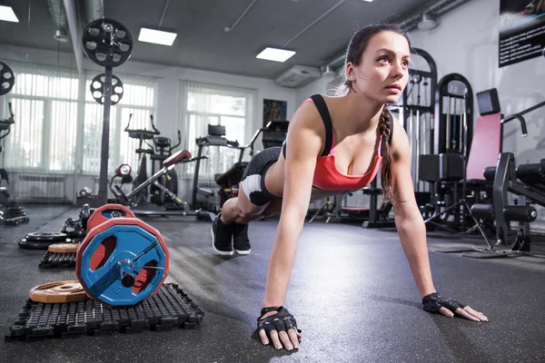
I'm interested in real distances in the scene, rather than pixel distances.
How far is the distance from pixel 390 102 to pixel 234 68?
310 inches

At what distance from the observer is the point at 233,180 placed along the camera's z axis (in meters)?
6.24

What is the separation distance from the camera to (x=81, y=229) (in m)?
2.53

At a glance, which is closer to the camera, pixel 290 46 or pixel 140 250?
pixel 140 250

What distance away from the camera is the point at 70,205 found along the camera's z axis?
24.5 feet

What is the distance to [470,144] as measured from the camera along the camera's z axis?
4840 millimetres

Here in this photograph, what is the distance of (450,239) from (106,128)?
10.7 feet

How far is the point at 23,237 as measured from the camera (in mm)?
2910

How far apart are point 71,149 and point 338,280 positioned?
717 centimetres

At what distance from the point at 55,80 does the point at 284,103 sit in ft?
15.7

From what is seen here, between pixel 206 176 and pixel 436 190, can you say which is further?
pixel 206 176

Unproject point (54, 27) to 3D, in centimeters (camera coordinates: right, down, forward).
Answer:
(-306, -217, 571)

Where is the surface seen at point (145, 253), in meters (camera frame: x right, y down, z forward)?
(-0.36, 0.20, 1.15)

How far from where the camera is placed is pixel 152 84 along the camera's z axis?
8.53 metres

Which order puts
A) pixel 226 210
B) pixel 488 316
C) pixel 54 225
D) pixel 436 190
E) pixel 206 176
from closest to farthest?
pixel 488 316 < pixel 226 210 < pixel 54 225 < pixel 436 190 < pixel 206 176

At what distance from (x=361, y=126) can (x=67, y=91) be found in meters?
7.39

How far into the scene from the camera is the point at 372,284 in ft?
5.81

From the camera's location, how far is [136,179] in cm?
717

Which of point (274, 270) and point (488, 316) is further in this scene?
point (488, 316)

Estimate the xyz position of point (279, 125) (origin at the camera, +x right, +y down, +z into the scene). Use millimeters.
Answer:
(104, -854, 6199)

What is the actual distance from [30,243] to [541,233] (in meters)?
4.71

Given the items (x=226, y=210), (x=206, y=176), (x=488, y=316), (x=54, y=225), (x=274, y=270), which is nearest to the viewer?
(x=274, y=270)

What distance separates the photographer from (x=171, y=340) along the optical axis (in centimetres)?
101
